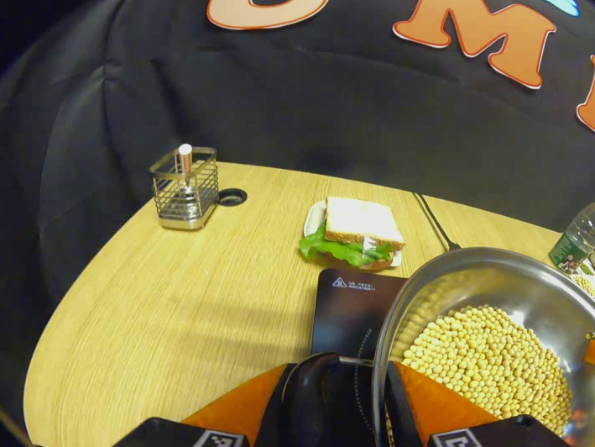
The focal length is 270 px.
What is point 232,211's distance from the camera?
18.62 inches

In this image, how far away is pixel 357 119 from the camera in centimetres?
50.3

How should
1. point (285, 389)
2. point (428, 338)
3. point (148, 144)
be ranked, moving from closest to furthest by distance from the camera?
point (285, 389) < point (428, 338) < point (148, 144)

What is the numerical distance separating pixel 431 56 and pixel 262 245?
19.81 inches

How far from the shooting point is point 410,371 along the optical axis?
114 millimetres

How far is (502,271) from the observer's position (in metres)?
0.195

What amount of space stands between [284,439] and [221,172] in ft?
1.940

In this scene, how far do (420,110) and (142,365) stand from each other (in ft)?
2.087

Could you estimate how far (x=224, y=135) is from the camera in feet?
1.995

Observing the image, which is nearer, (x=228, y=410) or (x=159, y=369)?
(x=228, y=410)

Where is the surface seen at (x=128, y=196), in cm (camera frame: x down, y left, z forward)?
(-10.3, 49.8, 67.5)

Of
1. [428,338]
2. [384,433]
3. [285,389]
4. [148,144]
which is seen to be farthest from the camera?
[148,144]

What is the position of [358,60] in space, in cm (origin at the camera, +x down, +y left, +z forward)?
(-36.4, -10.3, 42.3)

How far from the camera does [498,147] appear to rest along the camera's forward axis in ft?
1.422

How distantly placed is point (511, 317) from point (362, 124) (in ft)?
1.543

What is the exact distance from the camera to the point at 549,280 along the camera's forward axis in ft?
0.579

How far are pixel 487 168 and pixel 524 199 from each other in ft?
0.479

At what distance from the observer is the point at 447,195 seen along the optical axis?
1.787ft

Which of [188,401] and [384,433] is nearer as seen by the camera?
[384,433]

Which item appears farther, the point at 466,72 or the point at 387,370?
the point at 466,72

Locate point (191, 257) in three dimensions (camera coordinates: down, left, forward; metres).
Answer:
(0.052, 0.156, 0.368)

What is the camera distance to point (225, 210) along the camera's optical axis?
472mm

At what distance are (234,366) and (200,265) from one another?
0.170 meters
